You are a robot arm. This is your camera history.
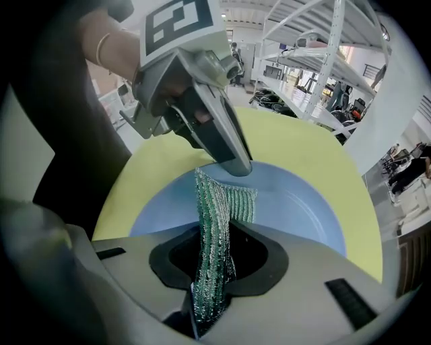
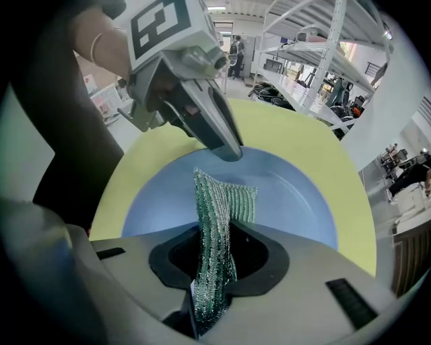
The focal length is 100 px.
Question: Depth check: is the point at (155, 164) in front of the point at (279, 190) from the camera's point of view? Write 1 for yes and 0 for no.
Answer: 0

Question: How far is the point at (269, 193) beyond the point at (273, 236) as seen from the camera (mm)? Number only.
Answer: 76

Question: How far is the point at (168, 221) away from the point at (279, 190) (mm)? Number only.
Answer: 166

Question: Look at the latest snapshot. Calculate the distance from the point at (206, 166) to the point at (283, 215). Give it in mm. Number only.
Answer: 134

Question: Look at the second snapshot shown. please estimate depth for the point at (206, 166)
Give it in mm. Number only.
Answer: 143

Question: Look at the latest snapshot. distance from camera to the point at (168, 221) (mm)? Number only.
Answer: 119

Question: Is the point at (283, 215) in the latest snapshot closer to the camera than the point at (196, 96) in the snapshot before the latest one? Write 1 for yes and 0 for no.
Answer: 0

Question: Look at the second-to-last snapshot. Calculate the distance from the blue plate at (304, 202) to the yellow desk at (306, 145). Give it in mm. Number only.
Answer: 187

